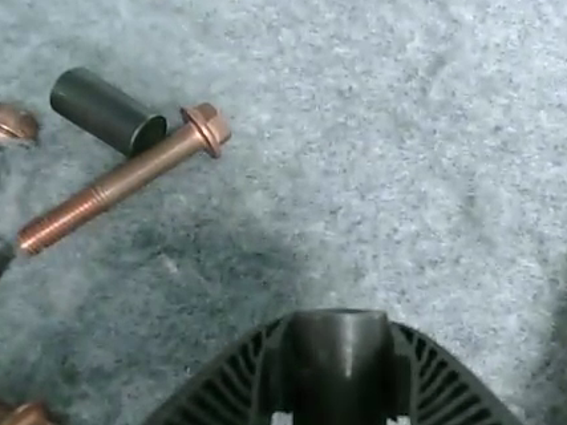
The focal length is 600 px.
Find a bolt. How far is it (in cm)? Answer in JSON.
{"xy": [205, 132], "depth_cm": 19.5}
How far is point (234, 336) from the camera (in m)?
0.182
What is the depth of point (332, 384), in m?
0.112
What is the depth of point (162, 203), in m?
0.198
